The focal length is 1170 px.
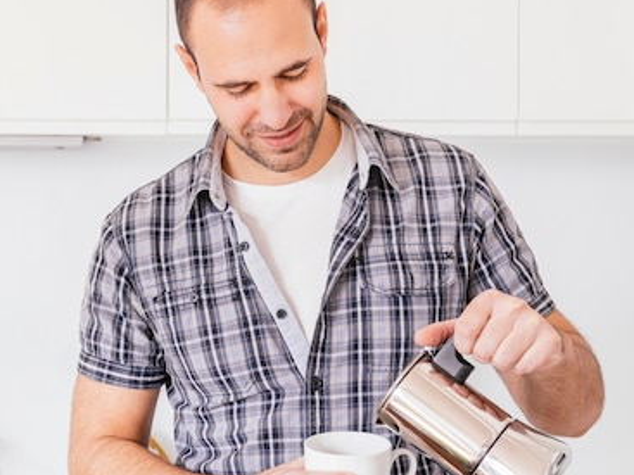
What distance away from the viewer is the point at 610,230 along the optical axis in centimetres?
250

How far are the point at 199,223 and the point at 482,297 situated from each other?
0.43m

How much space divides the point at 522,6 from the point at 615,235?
0.61 metres

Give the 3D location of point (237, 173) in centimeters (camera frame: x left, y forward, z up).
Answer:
(10, 148, 8)

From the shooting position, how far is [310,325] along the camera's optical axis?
4.58 feet

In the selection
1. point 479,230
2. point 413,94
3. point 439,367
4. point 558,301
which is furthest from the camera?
point 558,301

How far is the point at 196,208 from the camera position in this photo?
57.2 inches

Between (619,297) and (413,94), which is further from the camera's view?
(619,297)

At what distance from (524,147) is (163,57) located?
0.82 metres

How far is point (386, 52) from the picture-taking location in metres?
2.11

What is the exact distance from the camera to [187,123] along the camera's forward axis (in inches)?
82.4

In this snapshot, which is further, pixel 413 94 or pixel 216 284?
pixel 413 94

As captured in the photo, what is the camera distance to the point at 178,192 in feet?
4.86

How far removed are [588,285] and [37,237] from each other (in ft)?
3.81

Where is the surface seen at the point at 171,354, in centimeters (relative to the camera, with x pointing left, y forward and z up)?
(18, 143, -14)

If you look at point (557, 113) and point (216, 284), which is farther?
point (557, 113)

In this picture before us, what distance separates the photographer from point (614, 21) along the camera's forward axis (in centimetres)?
215

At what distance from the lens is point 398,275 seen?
1.41m

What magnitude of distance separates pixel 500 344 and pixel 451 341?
11 centimetres

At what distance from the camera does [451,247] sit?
56.6 inches

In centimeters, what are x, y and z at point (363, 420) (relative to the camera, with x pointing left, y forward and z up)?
(-5, 136, -21)

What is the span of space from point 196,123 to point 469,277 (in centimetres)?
79

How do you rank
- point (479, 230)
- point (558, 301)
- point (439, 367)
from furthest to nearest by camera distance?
1. point (558, 301)
2. point (479, 230)
3. point (439, 367)
